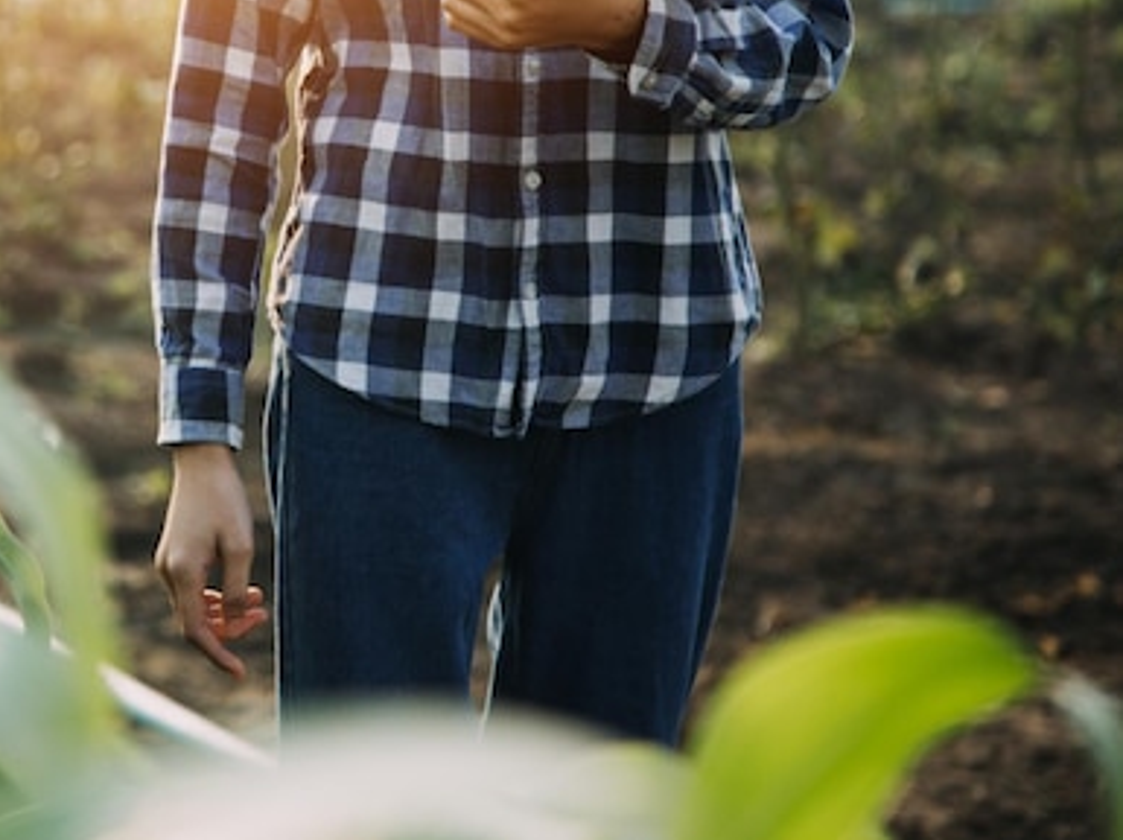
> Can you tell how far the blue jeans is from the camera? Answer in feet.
That's 9.4 ft.
